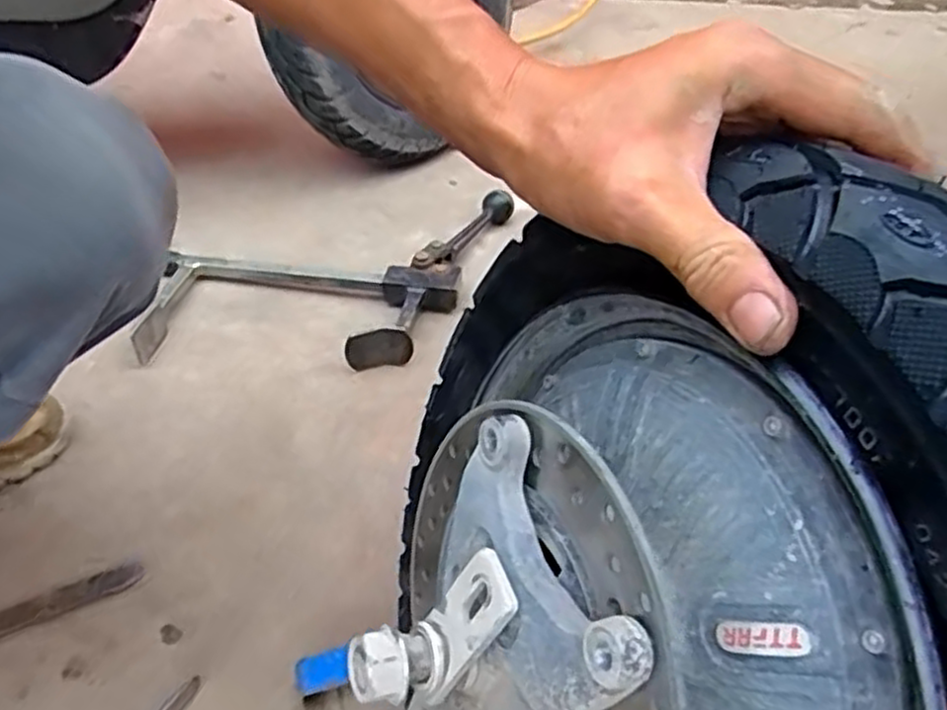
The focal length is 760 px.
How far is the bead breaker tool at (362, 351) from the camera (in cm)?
82.4
